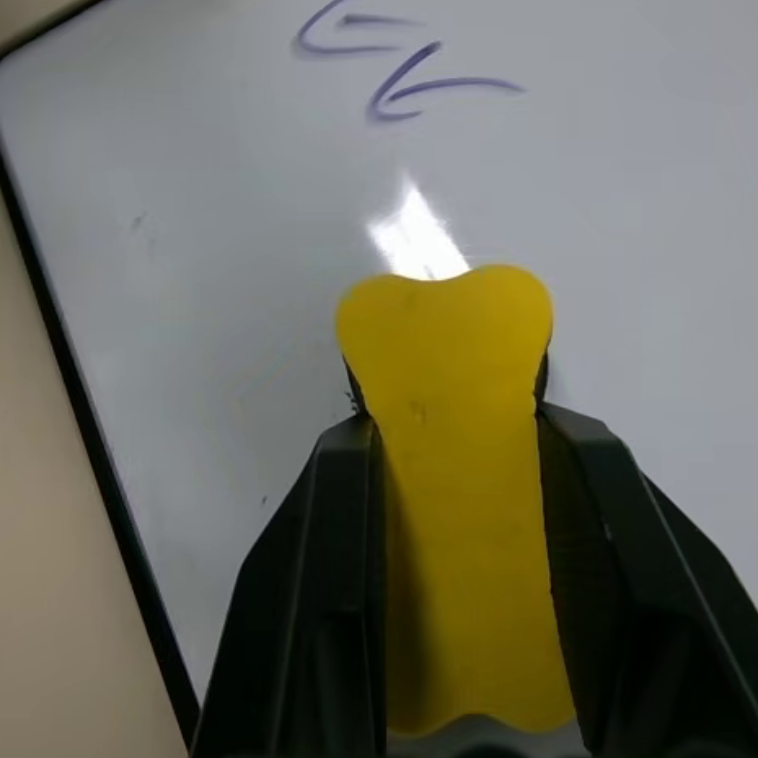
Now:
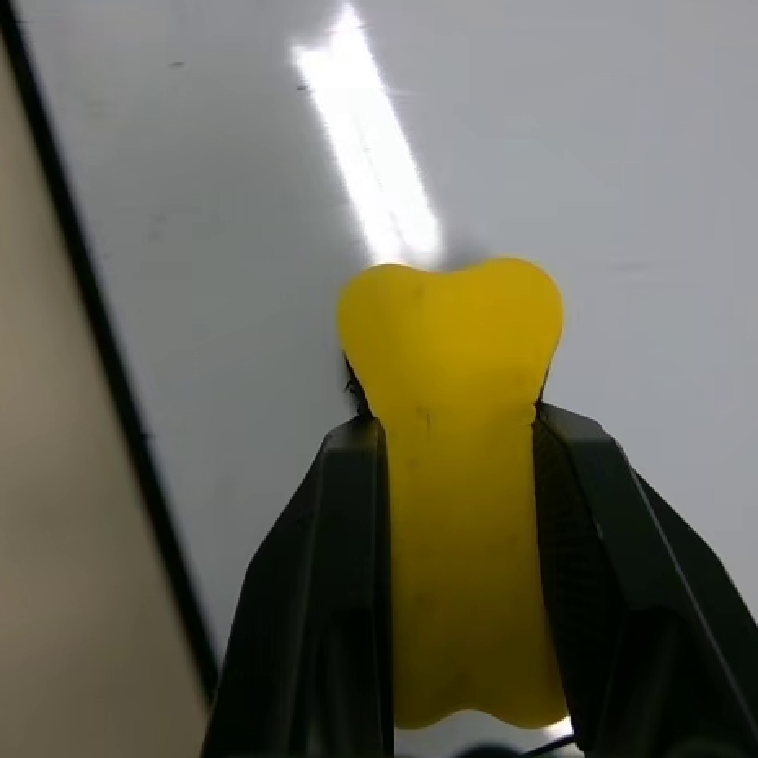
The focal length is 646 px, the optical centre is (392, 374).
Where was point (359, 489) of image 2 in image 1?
on the gripper
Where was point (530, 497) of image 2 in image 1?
moved
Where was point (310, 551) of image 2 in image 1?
on the gripper
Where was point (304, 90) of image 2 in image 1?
hidden
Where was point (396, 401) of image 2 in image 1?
moved
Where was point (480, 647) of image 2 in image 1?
moved
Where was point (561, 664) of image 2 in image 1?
on the gripper
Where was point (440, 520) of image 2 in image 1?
moved
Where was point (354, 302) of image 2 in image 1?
moved
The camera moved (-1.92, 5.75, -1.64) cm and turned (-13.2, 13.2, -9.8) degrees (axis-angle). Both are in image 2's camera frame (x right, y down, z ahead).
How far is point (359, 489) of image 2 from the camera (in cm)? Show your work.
Match in image 1: it moves with the camera, so can't triangulate
Depth by eye ≈ 7.3 cm
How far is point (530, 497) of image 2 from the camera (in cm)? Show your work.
Match in image 1: it moved, so can't triangulate
Depth by eye ≈ 8.7 cm
